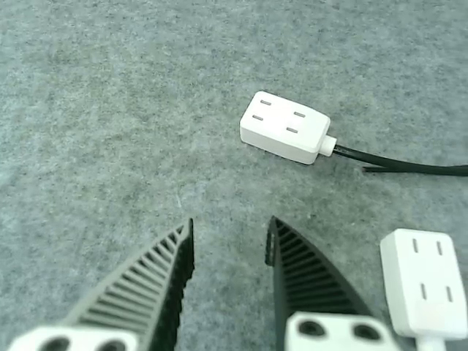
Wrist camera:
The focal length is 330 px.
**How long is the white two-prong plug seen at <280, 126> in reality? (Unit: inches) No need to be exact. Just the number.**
2

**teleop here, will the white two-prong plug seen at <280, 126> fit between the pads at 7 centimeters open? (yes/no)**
Yes

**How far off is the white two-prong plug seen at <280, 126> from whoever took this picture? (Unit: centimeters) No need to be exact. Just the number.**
19

